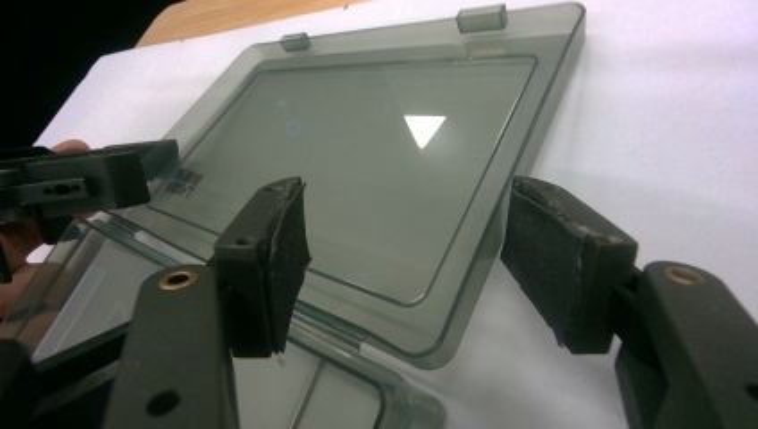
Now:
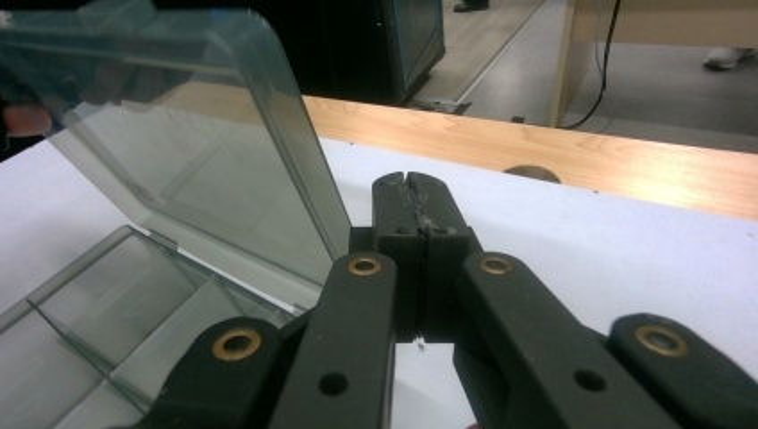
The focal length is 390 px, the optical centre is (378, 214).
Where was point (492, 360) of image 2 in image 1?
on the gripper
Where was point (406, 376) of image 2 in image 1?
[495, 373]
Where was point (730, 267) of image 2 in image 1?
out of view
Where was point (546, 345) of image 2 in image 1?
on the gripper
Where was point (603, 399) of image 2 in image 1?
on the gripper
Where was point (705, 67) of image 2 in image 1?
out of view
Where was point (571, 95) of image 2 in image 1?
out of view
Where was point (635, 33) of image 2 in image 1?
out of view
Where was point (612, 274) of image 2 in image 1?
out of view
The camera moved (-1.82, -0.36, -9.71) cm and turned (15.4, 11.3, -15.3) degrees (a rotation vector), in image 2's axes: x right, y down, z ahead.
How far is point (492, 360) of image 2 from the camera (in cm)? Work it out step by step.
Match in image 1: it moves with the camera, so can't triangulate
Depth by eye ≈ 6.9 cm
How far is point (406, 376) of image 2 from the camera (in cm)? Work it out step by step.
Match in image 1: (495, 373)
Lens distortion: small
Without the rotation = (495, 373) rotated by (-15.4, -11.3, 15.3) degrees = (361, 526)
Disparity in y = 526 − 376 = 150 px
Pixels from centre = 526 − 214 = 312 px
Depth = (focal length × move down − pixels from centre × move ahead) / disparity = (390 × (-0.36) − 312 × (-9.71)) / 150 = (-140.4 − (-3029.52)) / 150 = 2889.12 / 150 = 19.3 cm
